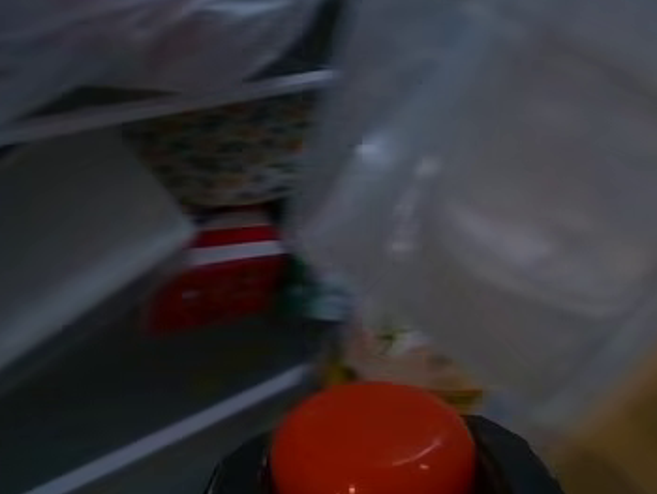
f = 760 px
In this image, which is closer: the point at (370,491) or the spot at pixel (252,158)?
point at (370,491)

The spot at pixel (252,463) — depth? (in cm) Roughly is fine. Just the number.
9

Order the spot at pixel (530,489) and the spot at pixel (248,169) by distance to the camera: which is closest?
spot at pixel (530,489)

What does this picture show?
It is a dim, blurry view of shelves holding various items, with a cloudy plastic bag on the right and a shiny red-orange object at the bottom.

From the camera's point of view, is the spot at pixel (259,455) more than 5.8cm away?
Yes.

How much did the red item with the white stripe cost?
Can't tell from the photo

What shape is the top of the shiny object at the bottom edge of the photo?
Rounded, like a low dome

